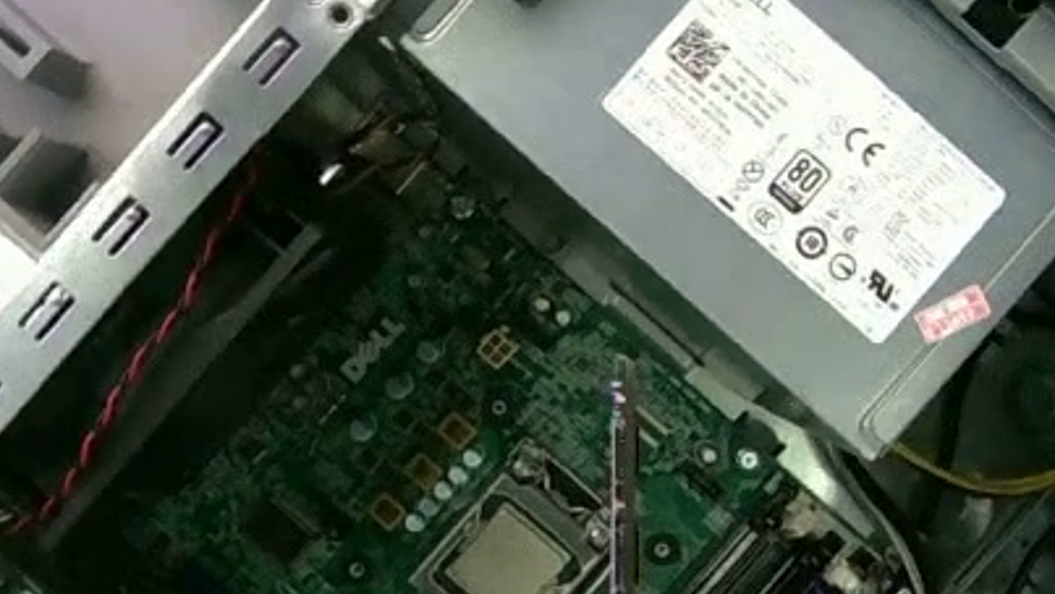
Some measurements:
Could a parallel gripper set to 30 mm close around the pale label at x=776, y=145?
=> no
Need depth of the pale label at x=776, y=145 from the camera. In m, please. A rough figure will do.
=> Its depth is about 0.22 m.
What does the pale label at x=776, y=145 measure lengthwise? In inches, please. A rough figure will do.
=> It's 3 in long.
